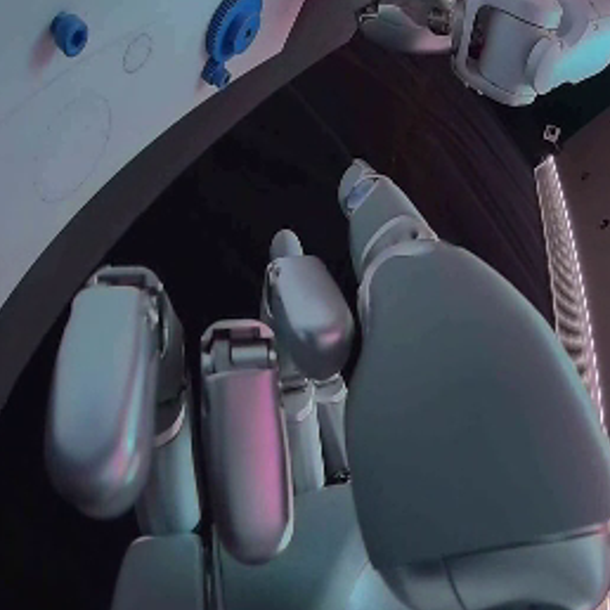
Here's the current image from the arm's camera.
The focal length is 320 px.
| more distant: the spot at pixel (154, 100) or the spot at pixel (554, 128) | The spot at pixel (554, 128). |
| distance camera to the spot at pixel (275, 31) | 13.0 inches. |
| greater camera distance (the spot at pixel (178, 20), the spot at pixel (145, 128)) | The spot at pixel (145, 128). |
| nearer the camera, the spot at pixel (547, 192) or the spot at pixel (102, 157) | The spot at pixel (102, 157). |
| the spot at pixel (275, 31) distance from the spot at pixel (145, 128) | 7.7 inches. |
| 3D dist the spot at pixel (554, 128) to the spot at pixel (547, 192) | 24.3 inches. |
